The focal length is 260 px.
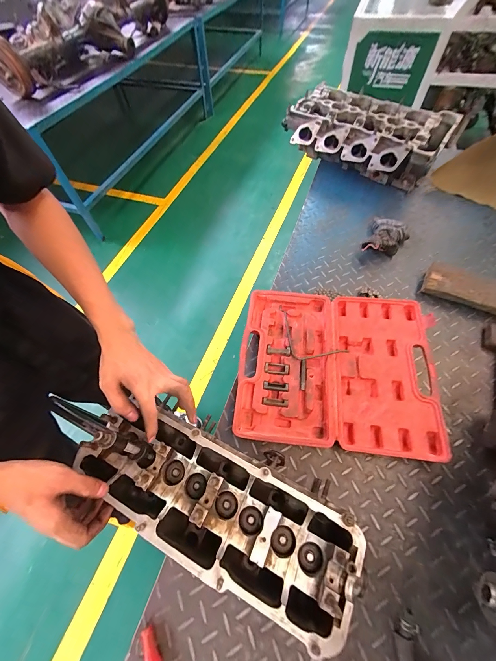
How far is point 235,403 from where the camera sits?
520mm

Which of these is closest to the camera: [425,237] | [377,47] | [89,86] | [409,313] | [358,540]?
[358,540]

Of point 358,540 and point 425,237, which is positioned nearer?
point 358,540

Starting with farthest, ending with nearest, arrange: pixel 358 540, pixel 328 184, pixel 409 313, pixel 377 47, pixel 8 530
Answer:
1. pixel 377 47
2. pixel 8 530
3. pixel 328 184
4. pixel 409 313
5. pixel 358 540

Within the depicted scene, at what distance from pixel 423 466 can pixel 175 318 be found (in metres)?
1.335

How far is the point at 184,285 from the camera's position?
1.744m

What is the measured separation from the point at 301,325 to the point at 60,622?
132.3cm

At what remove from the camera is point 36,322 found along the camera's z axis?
477 mm

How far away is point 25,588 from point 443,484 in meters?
1.416

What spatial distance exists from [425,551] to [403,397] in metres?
0.244

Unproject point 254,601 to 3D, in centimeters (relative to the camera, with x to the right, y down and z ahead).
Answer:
(0.8, 31.5, 29.7)

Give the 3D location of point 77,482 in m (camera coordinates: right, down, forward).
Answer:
(-0.213, 0.190, 0.319)

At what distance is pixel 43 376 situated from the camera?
19.80 inches

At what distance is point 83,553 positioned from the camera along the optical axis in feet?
3.194

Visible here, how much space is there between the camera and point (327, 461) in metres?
0.483

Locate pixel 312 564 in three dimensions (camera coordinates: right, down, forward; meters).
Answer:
(0.085, 0.309, 0.338)

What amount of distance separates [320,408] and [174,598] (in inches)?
15.08

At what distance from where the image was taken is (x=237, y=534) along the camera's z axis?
34.3cm

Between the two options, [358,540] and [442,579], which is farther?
[442,579]

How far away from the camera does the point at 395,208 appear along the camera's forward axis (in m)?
0.798

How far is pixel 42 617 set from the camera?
0.891 meters

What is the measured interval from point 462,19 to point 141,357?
5.447 ft

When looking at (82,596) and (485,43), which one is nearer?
(82,596)
